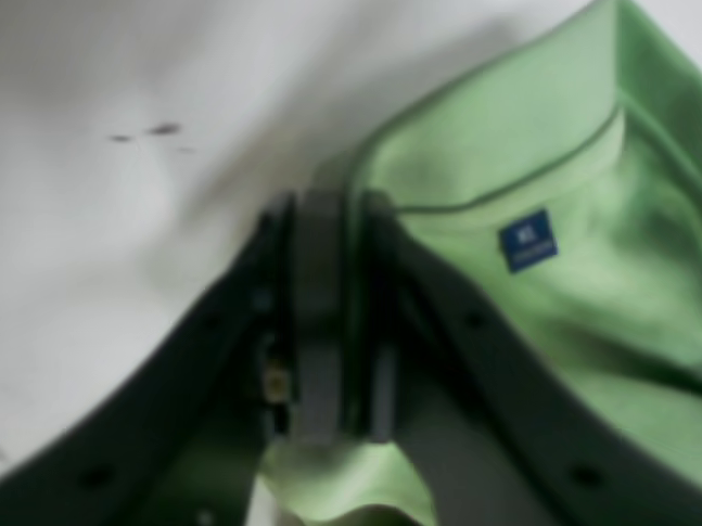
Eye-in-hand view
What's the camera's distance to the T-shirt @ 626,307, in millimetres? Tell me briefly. Relative to the camera, the T-shirt @ 626,307 sits at a depth of 229 mm.
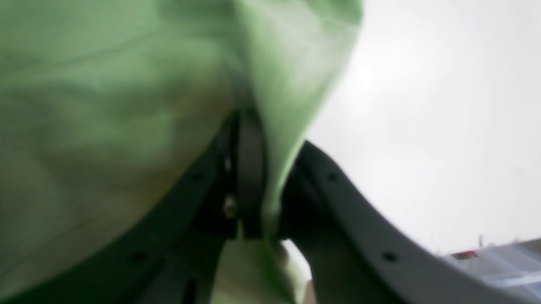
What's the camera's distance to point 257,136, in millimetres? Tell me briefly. Relative to the camera, point 257,136 sits at a depth of 98 mm.
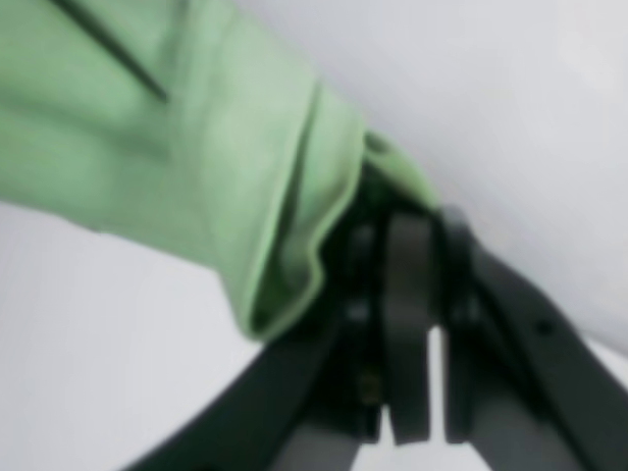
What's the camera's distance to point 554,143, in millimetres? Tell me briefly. Relative to the camera, point 554,143 sits at a depth of 527 mm.
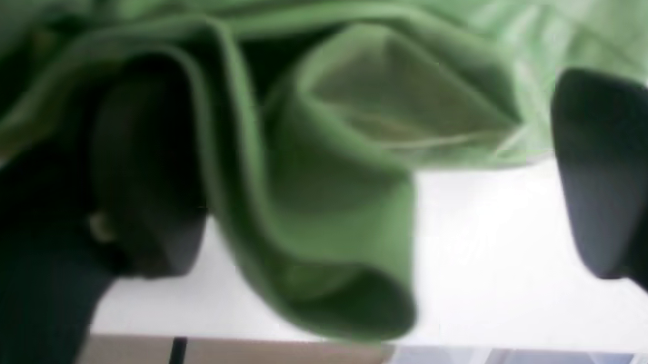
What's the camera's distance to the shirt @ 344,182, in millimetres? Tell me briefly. Relative to the camera, the shirt @ 344,182 sits at a depth of 84 mm.
